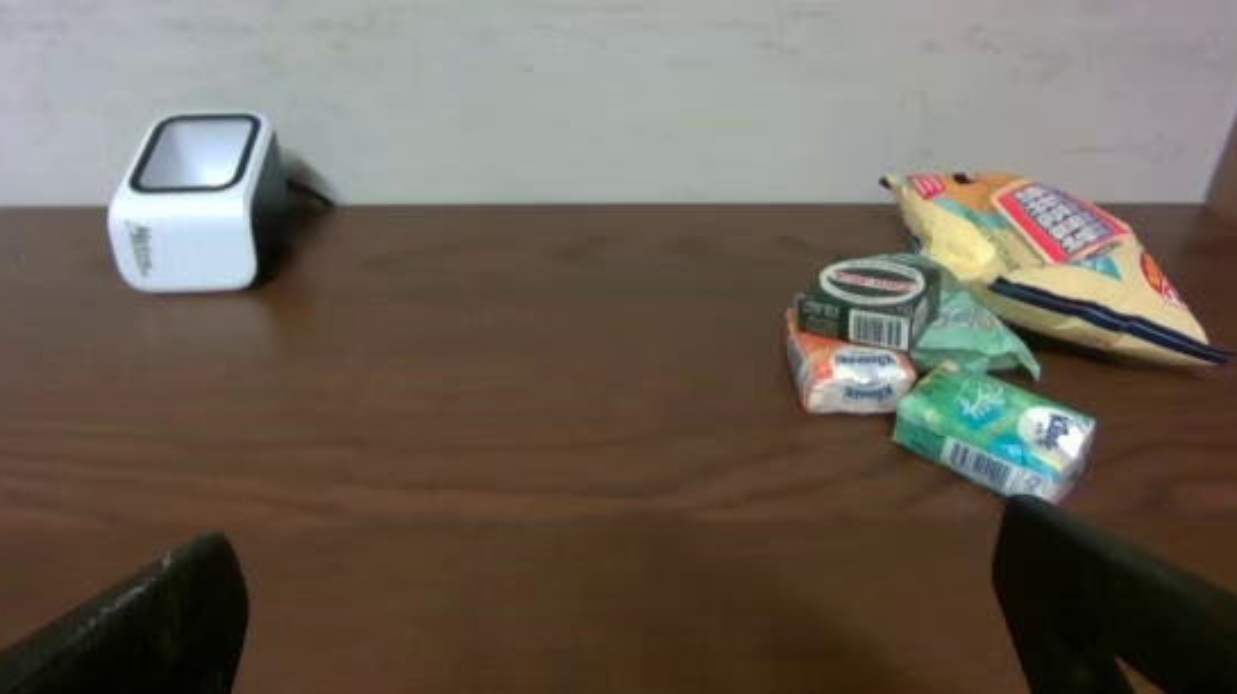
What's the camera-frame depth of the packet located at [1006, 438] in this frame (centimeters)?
It's about 32.6 cm away.

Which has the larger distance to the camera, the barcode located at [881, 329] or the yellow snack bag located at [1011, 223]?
The yellow snack bag is deeper.

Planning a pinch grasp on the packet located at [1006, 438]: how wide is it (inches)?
Best guess: 1.9 in.

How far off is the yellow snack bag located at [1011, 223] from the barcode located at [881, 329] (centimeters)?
approx 17.0 cm

